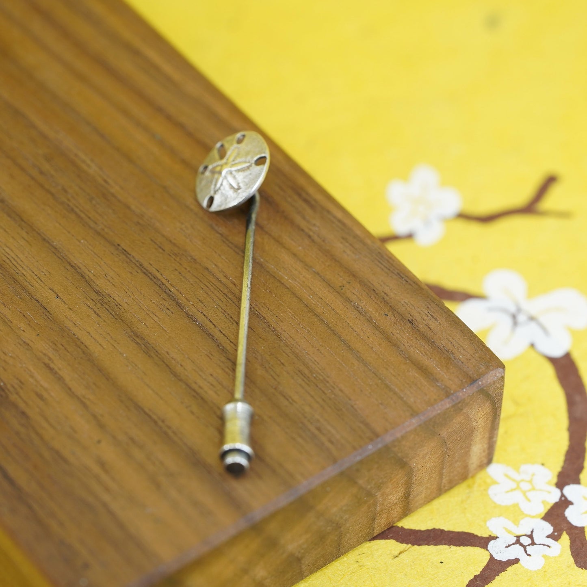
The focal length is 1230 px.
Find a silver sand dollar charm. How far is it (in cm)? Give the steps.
Location: (224, 193)
Edges: (235, 135), (240, 473)
Apparent span = sqrt((240 - 235)**2 + (473 - 135)**2) = 338 px
True span ~ 5.4 cm
Distance = focal length * true span / apparent span = 1230 * 5.4 / 338 = 19.7 cm
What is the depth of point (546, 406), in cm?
20.2
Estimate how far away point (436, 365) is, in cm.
18.1
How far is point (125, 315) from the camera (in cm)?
18.7
